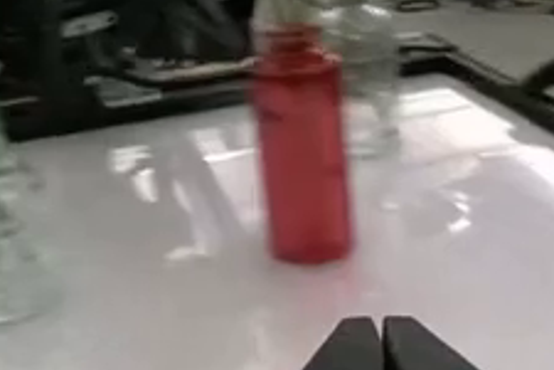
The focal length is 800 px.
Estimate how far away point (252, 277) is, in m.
0.454
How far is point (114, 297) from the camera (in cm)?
44.9
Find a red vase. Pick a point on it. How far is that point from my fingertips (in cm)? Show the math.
Where the fingertips would meet: pixel (383, 355), depth ≈ 10.9 cm
Red vase: pixel (296, 87), depth ≈ 42.2 cm
Ahead = object depth − fingertip depth = 42.2 − 10.9 = 31.3 cm
Right of the fingertips ≈ -1.5 cm
Down from the fingertips ≈ -8.8 cm
Straight-line distance = √(ahead² + right² + down²) = √(31.3² + (-1.5)² + (-8.8)²) = 32.5 cm
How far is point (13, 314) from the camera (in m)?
0.439
